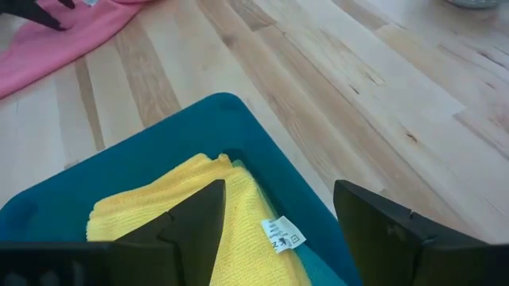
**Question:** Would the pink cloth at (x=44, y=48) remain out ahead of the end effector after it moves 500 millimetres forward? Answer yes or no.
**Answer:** no

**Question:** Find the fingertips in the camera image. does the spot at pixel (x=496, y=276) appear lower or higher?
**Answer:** In the camera image, the spot at pixel (x=496, y=276) appears lower than the fingertips.

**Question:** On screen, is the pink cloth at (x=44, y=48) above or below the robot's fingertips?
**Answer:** The pink cloth at (x=44, y=48) appears above the robot's fingertips in the photo.

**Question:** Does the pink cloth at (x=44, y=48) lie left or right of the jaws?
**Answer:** Left, no doubt.

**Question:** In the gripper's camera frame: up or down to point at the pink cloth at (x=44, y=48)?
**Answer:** It has to go up to point at the pink cloth at (x=44, y=48).

